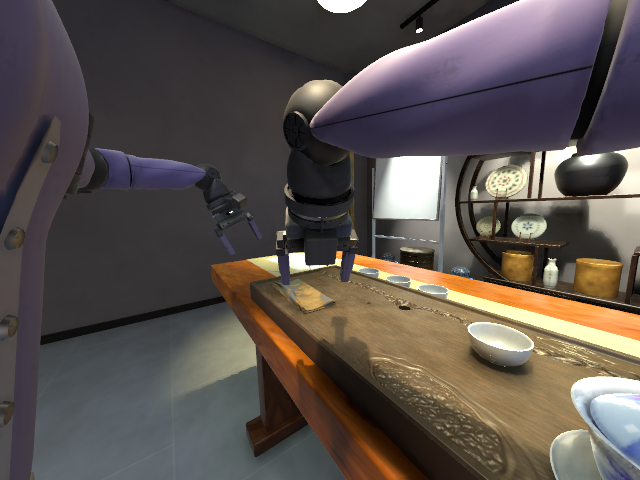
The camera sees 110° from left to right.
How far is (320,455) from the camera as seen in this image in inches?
34.74

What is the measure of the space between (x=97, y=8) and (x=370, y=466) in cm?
301.4

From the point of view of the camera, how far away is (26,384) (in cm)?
11.5

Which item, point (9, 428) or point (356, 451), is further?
point (356, 451)

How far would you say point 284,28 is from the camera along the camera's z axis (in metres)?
2.247

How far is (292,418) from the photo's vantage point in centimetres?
97.7

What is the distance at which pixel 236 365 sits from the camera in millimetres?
1414

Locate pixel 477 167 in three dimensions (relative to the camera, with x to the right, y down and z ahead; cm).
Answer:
(145.7, -67.1, 208.6)

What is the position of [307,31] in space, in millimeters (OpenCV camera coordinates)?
(-127, -2119, 2293)

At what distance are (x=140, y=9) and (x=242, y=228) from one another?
1.960 metres

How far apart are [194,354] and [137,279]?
3.233ft

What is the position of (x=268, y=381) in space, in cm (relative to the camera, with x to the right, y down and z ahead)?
(-20.5, 56.3, 89.8)

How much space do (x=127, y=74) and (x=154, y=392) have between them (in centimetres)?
235.1

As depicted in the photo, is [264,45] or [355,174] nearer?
[264,45]

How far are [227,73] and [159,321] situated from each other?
2.447m

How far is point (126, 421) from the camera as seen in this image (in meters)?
1.052

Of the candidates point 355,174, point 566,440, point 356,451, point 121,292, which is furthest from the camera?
point 355,174

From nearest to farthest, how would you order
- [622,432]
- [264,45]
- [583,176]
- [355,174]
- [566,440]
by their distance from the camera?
[622,432] < [566,440] < [583,176] < [264,45] < [355,174]

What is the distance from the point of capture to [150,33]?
74.29 inches

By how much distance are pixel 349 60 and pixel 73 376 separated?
3805 mm

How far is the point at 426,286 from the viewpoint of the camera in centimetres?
56.6

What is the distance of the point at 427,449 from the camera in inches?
7.57

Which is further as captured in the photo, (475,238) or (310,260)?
(475,238)
